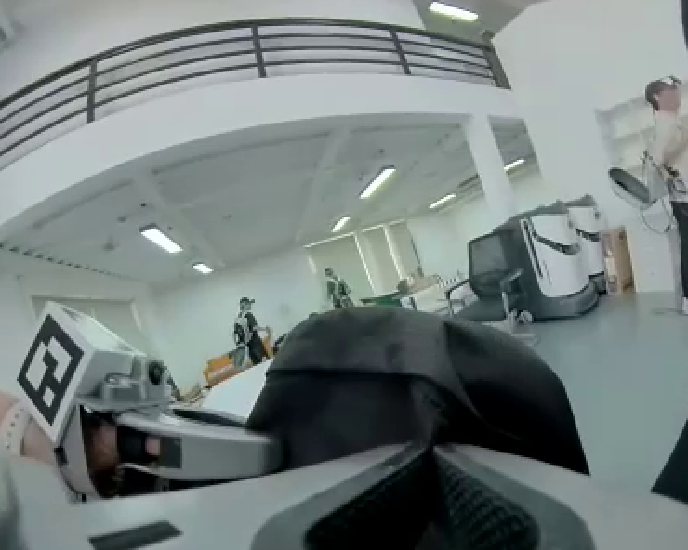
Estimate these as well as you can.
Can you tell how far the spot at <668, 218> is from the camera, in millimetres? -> 1288 mm
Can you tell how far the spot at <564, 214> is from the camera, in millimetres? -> 1892 mm
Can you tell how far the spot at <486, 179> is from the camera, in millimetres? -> 2745 mm
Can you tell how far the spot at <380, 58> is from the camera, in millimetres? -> 2653 mm
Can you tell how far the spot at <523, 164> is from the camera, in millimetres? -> 4766 mm
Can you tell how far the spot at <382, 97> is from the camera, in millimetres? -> 2392 mm
